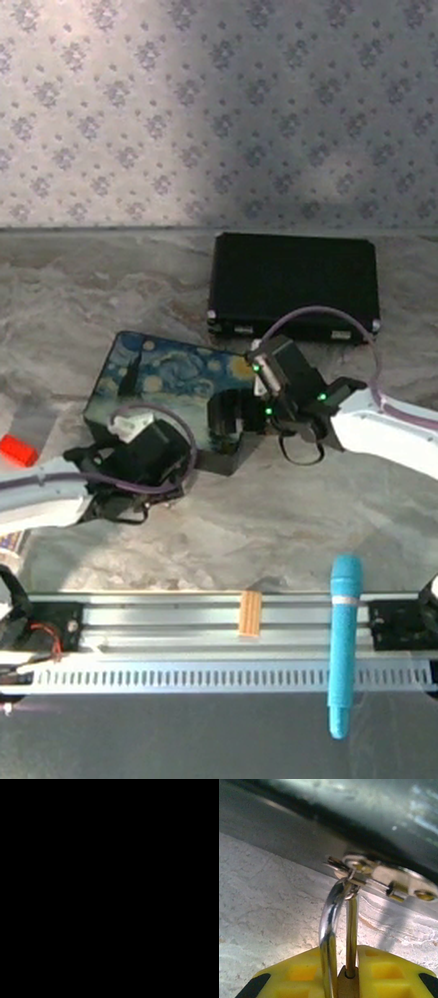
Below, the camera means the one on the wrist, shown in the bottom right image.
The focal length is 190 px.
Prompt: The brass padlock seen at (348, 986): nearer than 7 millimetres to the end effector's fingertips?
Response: no

